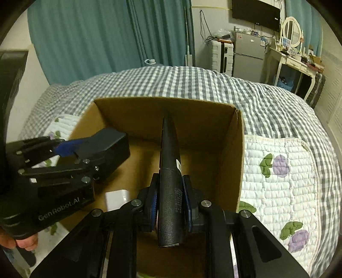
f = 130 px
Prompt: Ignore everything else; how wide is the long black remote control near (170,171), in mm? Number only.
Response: 18

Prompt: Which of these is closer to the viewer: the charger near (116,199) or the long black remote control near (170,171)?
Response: long black remote control

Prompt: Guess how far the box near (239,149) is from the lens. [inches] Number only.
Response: 4.5

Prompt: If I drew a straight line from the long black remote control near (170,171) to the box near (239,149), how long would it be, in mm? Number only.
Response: 70

